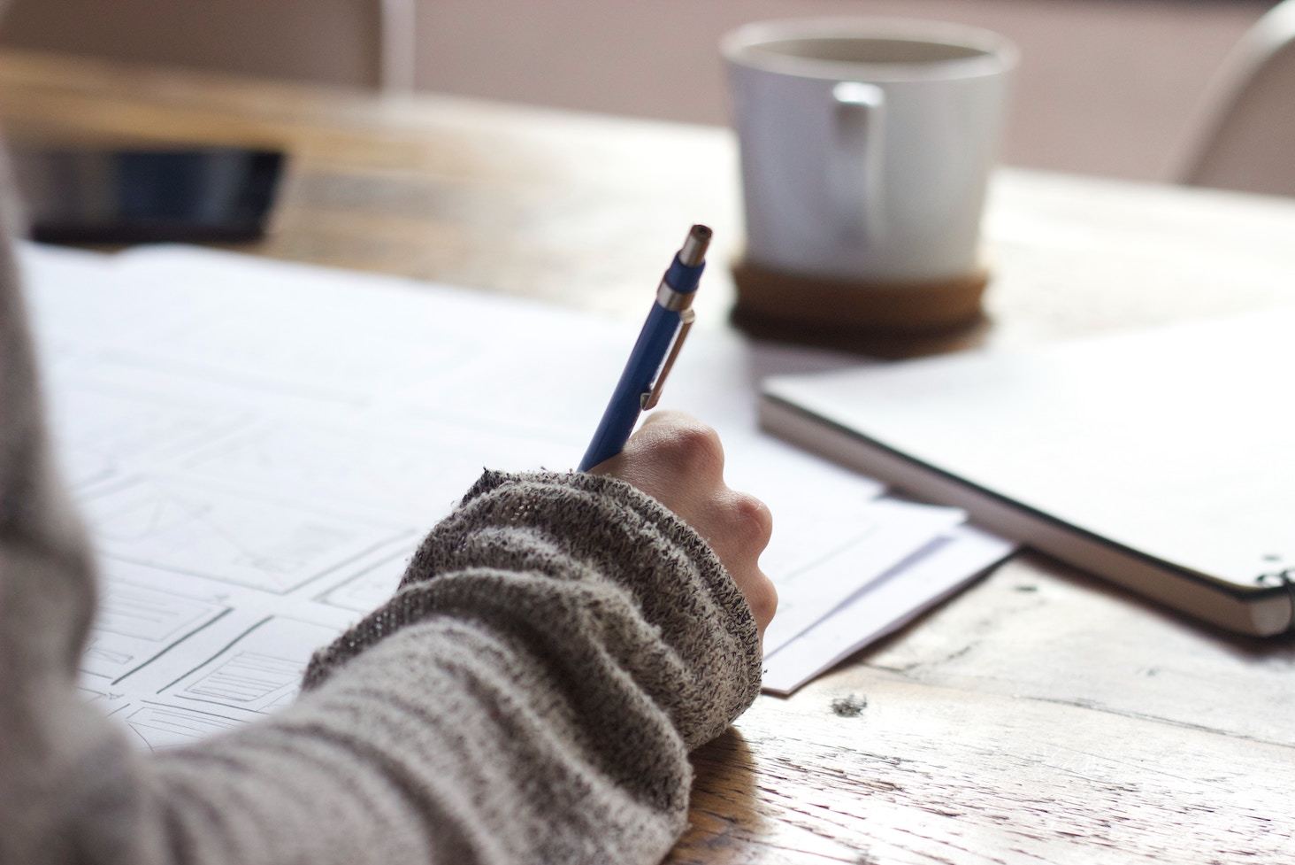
Teleop here, how wide is the white ceramic mug so I can set the jaws? Say it as you would aloud.
Nine centimetres

In this picture, how far from the camera is the blue ballpoint pen? Say it as you would aloud.
Forty-seven centimetres

How wide do my fingers need to spread to hold the blue ballpoint pen? Say it as you would aloud.
One centimetre

At what distance from the camera does the pen clip located at 670,360 appear? Say it as you would aloud.
Forty-seven centimetres

Report the longest visible dimension of the round wooden coaster located at 853,305. Say it as you would aloud.
Eight centimetres

